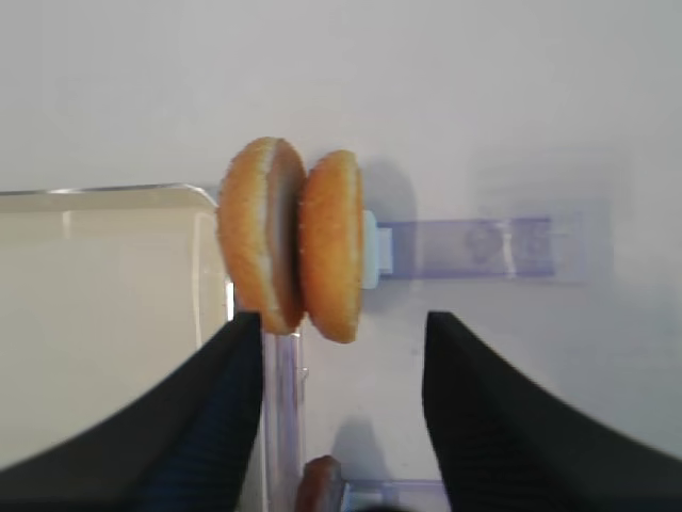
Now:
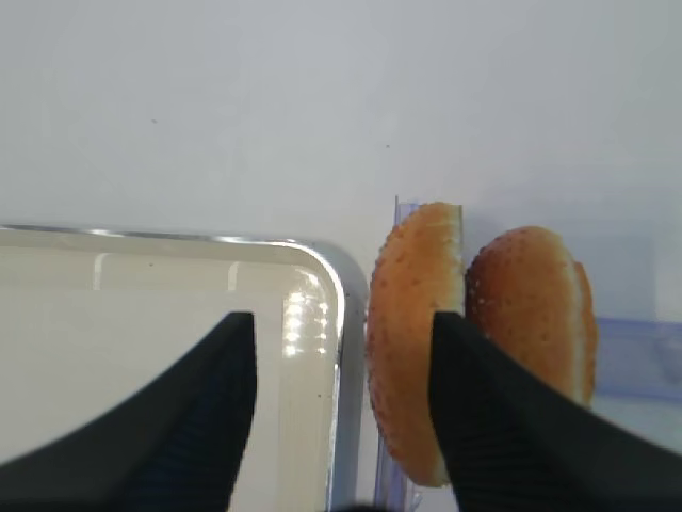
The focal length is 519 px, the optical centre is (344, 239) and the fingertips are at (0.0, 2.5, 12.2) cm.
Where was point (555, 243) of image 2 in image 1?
[345, 158]
